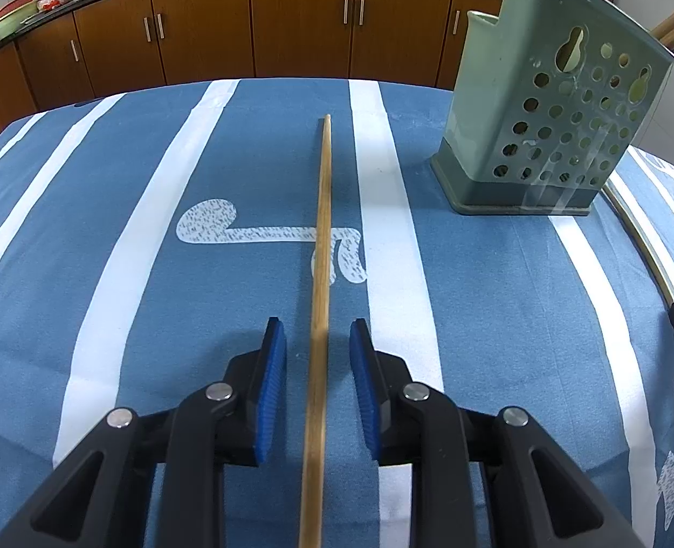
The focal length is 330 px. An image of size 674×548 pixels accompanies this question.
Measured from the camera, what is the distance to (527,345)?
133 millimetres

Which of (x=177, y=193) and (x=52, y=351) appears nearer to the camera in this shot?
(x=52, y=351)

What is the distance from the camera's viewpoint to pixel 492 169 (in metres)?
0.155

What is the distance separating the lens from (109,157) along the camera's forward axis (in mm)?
191

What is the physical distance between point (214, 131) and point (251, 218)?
97 millimetres

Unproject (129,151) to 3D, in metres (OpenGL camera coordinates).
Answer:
(-0.152, 0.087, -0.195)

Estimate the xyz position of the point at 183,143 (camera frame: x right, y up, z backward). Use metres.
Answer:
(-0.108, 0.091, -0.202)

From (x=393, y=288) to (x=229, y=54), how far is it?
126.5 centimetres

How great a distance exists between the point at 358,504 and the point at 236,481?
0.042 metres

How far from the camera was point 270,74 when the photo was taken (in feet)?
3.602

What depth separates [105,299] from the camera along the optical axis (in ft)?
0.424

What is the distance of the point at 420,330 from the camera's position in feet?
0.444

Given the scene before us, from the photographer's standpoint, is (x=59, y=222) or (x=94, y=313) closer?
(x=94, y=313)

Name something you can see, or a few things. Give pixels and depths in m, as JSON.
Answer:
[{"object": "blue-and-white striped tablecloth", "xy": [49, 275], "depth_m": 0.132}, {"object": "bamboo chopstick", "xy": [322, 271], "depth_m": 0.145}]

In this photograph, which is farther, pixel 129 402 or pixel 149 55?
pixel 149 55

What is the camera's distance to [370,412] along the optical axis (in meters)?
0.078

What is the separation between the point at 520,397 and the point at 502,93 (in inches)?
5.23

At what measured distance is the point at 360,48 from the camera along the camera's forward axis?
1.043m
